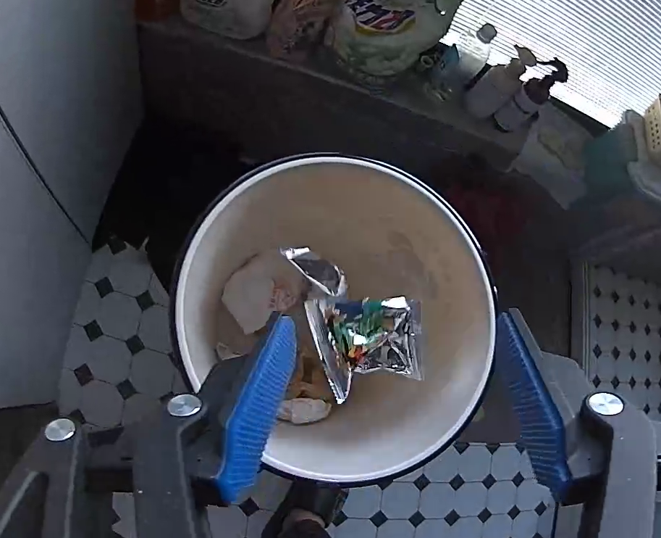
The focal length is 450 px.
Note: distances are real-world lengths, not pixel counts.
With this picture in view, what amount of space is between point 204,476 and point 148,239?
37.68 inches

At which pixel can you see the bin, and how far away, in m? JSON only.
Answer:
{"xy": [465, 272], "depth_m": 0.352}

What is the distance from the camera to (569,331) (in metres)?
1.21

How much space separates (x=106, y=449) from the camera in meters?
0.08

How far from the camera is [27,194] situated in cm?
48.7

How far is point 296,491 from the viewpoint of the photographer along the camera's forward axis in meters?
0.89

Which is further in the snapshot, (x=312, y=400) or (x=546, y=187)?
(x=546, y=187)

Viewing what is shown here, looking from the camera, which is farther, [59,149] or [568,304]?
[568,304]

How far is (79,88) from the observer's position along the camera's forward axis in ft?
1.74

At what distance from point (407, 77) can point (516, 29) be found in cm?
22.7

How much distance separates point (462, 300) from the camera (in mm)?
362

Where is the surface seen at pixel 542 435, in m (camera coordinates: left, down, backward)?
(-0.040, 0.035, -0.077)

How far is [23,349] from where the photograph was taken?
58.0cm

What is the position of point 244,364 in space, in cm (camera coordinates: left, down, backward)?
(2.0, 2.2, -10.0)

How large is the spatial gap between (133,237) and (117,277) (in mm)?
97

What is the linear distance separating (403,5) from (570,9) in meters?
0.31

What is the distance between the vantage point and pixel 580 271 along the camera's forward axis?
49.24 inches

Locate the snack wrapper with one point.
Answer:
(368, 341)

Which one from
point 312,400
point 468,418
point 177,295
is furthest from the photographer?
point 312,400
